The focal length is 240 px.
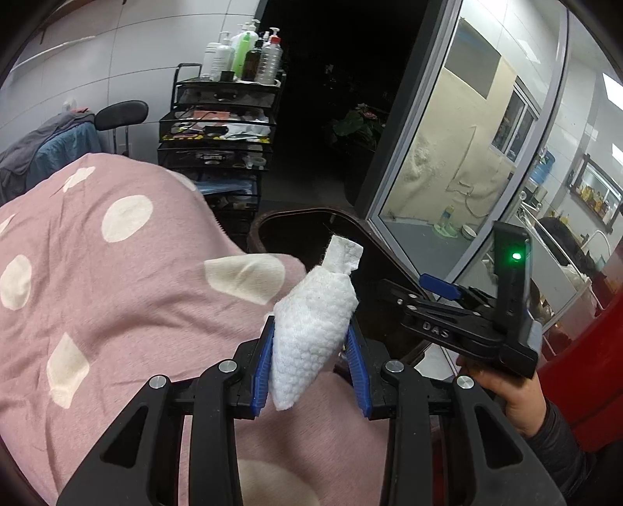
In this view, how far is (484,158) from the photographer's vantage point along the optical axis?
1.525 m

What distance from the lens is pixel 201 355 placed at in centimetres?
12.8

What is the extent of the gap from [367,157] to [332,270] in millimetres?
1881

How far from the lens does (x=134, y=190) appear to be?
0.227 metres

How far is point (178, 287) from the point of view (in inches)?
5.64

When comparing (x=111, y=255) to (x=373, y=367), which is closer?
(x=373, y=367)

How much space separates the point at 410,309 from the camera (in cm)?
16.7

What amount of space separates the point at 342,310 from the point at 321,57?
149.94 inches

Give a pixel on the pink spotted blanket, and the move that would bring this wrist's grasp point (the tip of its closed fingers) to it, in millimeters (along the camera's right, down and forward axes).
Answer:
(117, 280), offset (-173, -17, 29)

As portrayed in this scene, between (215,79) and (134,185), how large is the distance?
56.0cm

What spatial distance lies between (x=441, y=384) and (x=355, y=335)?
0.144ft

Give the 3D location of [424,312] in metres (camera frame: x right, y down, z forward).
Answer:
(0.084, 0.039, 0.163)

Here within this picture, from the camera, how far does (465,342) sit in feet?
0.444

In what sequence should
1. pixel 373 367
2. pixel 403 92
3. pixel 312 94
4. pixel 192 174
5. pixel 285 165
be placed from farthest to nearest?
pixel 312 94, pixel 285 165, pixel 403 92, pixel 192 174, pixel 373 367

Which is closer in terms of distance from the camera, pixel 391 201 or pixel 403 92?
pixel 403 92

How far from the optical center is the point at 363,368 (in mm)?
78

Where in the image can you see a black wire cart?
(218, 129)

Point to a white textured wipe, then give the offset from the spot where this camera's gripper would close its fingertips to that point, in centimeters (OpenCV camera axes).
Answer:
(308, 331), offset (-0.2, -0.3, -2.7)

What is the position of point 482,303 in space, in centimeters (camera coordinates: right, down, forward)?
(16.0, 4.0, 18.2)

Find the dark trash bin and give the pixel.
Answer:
(312, 222)

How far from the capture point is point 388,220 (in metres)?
1.713
